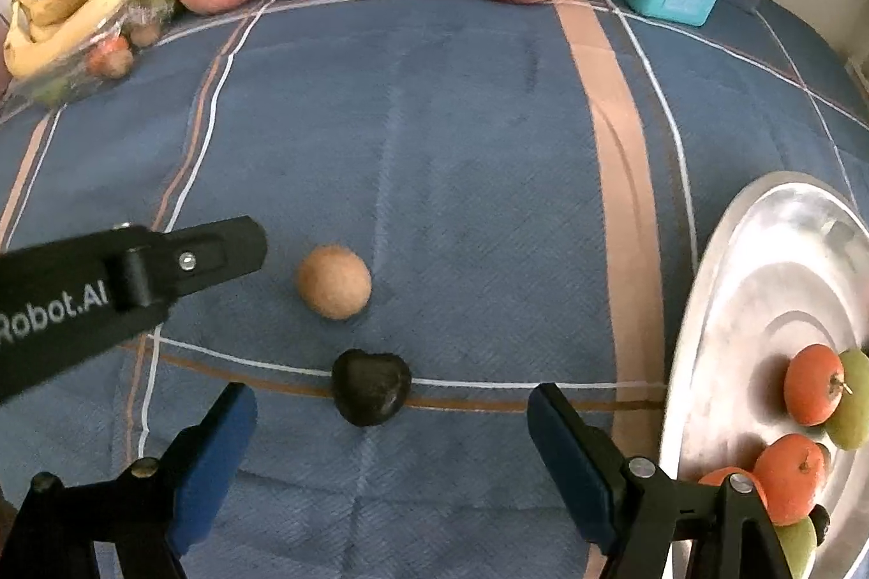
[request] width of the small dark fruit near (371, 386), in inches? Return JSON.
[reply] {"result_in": 1.0}
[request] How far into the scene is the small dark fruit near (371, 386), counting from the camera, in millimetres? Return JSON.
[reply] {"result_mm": 117}
